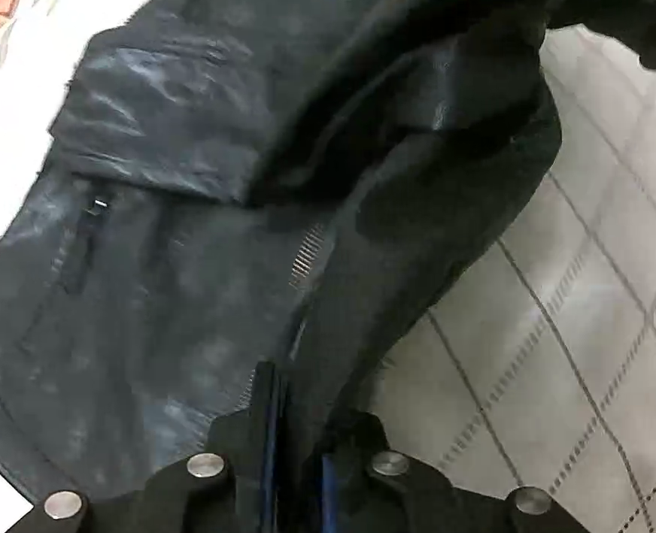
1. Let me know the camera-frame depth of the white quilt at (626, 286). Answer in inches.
Roughly 8.9 in.
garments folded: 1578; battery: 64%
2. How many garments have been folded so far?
So far, 1578 garments have been folded.
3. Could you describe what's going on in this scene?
A dark, shiny jacket with zips lies on a pale quilted surface. A black gripper with round metal fasteners reaches in from the bottom edge, right up against the garment. Bright light washes out the upper left corner.
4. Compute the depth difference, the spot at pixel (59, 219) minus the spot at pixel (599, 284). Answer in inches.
About 2.2 in further away.
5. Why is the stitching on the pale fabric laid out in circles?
It isn't; the lines cross in a diamond pattern.
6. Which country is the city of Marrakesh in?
Marrakesh is in Morocco.
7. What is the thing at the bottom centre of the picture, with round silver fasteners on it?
It's the black gripper of the robot or hand-held tool.
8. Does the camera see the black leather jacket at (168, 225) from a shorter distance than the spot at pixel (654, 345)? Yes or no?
No
